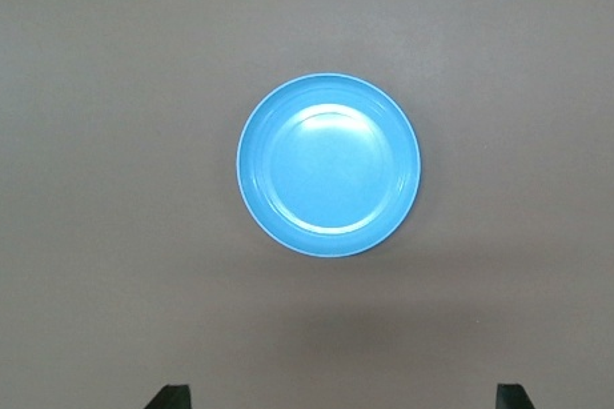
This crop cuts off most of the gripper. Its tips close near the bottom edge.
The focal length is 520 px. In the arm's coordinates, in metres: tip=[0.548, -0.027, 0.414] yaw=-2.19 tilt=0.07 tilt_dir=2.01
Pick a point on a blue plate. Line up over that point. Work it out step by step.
Blue plate: at (328, 147)
Spot straight below the gripper: (381, 202)
Gap right in the picture ≈ -0.057 m
Gap up in the picture ≈ 0.061 m
Picture right, in the arm's axes = (cos(yaw), sin(yaw)) = (cos(-2.19), sin(-2.19)) = (-0.580, -0.814)
Picture up, in the arm's axes = (-sin(yaw), cos(yaw)) = (0.814, -0.580)
Move = gap right * picture right + gap up * picture up = -0.057 * (-0.580, -0.814) + 0.061 * (0.814, -0.580) = (0.083, 0.011) m
Goal = tip + move = (0.548, -0.027) + (0.083, 0.011) = (0.631, -0.016) m
Distance to move = sqrt(0.083^2 + 0.011^2) = 0.084 m
Lined up already (within 0.02 m)? 0.084 >= 0.02, so no
